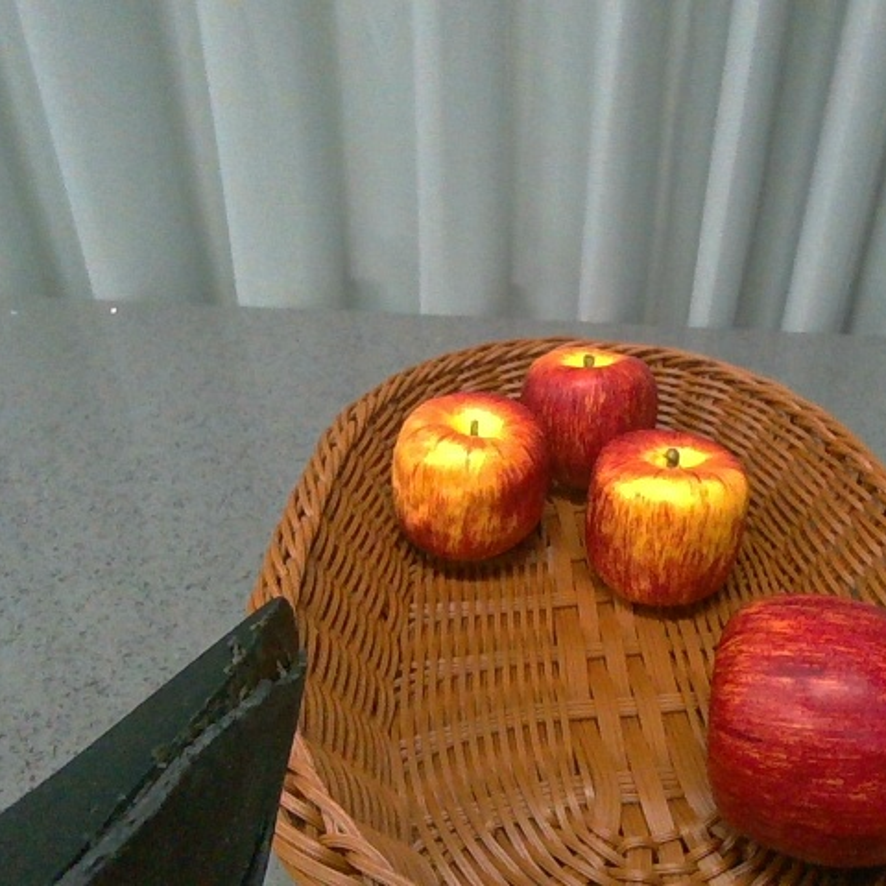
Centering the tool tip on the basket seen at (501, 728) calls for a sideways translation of 18 mm left.
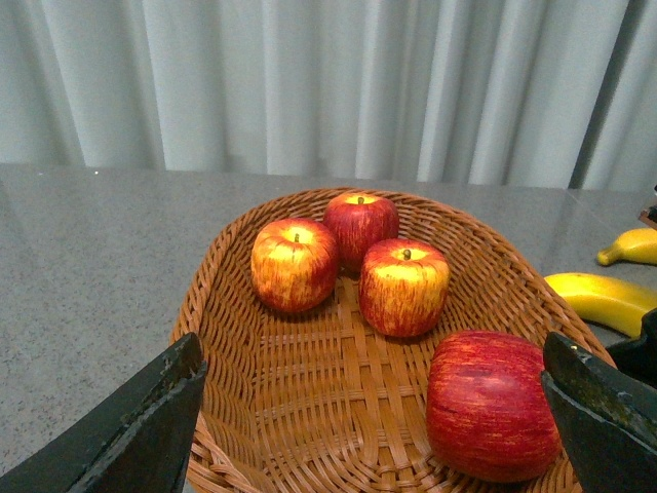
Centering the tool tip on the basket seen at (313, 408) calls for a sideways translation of 18 mm left.
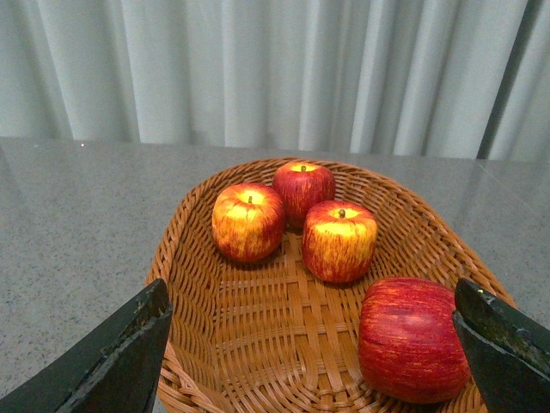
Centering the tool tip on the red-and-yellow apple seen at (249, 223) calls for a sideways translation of 30 mm left.
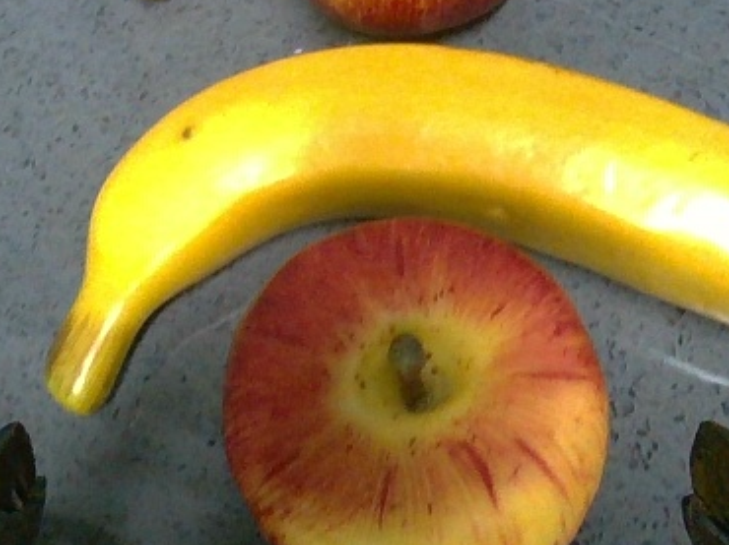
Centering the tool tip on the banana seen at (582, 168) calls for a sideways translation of 54 mm right.
